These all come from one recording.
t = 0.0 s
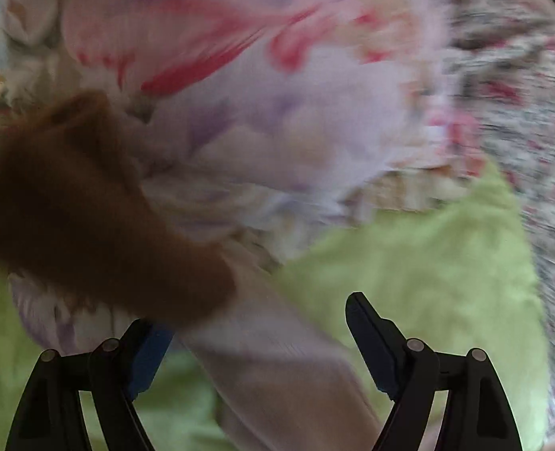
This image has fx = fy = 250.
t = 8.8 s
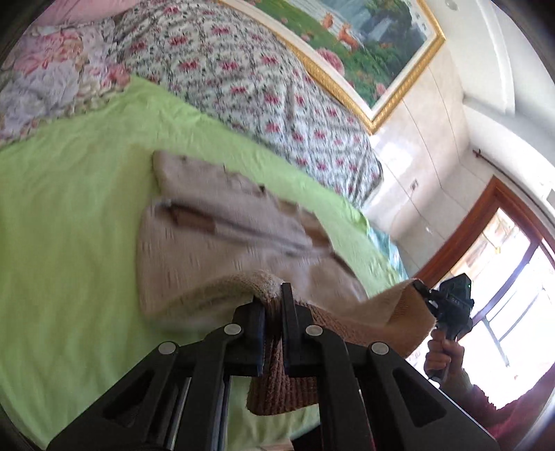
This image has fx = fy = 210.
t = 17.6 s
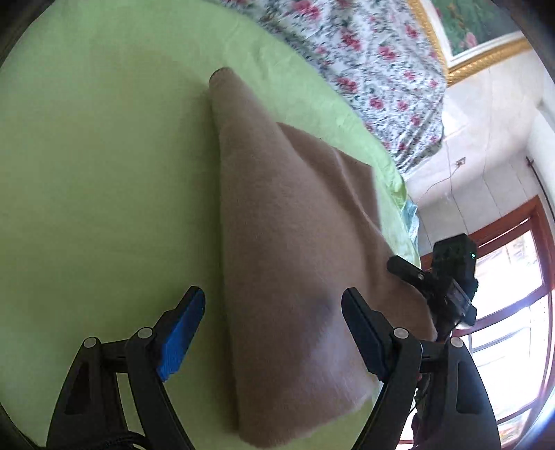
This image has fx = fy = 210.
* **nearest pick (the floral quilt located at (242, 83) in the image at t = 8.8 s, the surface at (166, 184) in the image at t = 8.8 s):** The surface at (166, 184) in the image at t = 8.8 s.
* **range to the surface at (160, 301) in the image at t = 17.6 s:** 10 centimetres.
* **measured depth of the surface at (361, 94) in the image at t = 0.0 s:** 12 centimetres.
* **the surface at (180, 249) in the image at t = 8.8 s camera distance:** 26 centimetres.
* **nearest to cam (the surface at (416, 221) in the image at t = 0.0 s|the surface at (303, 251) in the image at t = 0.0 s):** The surface at (303, 251) in the image at t = 0.0 s.
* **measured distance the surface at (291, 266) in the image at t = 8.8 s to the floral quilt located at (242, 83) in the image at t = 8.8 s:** 55 centimetres.
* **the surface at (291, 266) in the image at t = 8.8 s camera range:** 41 centimetres.
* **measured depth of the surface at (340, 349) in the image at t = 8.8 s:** 7 centimetres.
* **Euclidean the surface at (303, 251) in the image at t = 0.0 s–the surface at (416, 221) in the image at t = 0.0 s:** 14 centimetres.
